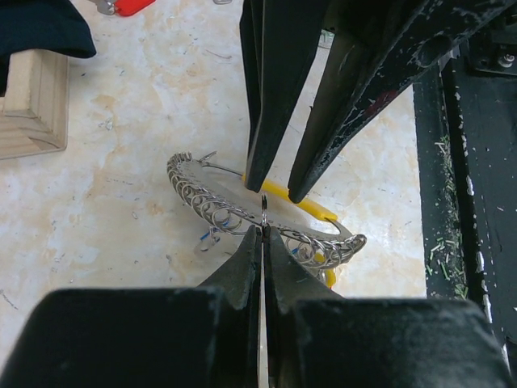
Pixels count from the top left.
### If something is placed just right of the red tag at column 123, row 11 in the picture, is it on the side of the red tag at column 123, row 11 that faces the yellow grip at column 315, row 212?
yes

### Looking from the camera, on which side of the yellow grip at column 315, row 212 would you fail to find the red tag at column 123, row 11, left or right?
right

